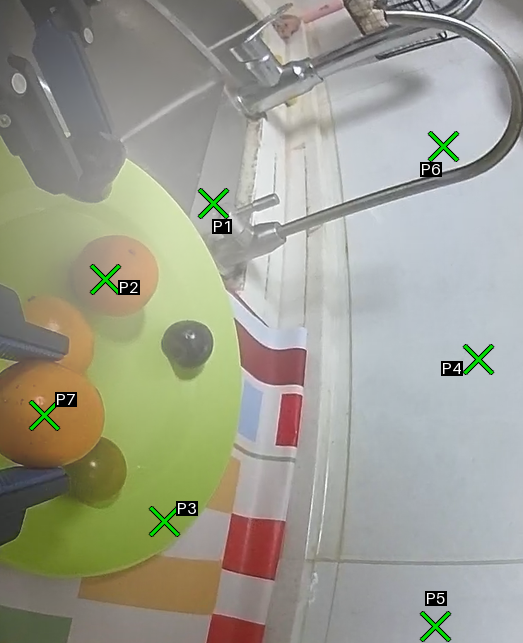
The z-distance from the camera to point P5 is 202 mm.
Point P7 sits 93 mm from the camera.
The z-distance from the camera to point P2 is 187 mm.
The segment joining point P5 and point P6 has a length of 433 mm.
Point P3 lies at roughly 192 mm from the camera.
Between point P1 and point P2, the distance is 207 mm.
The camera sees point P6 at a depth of 417 mm.
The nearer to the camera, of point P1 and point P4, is point P4.
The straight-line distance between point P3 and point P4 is 238 mm.
